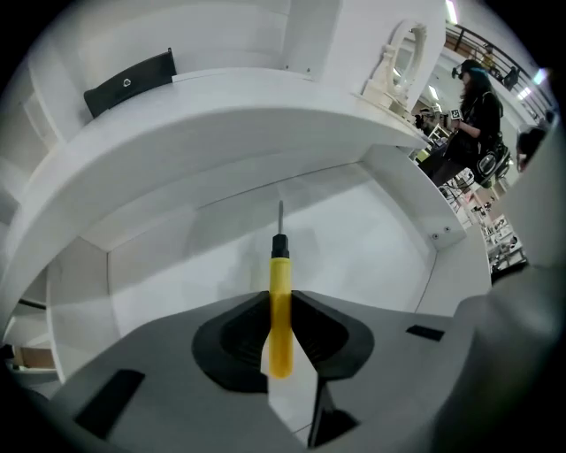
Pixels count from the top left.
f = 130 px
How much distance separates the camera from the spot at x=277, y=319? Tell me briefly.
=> It's roughly 3.7in from the lens.
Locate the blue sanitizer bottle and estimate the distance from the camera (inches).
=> I don't see the blue sanitizer bottle anywhere in the frame.
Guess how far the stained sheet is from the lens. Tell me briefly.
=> I don't see the stained sheet anywhere in the frame.
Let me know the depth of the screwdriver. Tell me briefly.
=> 4.2in from the camera.
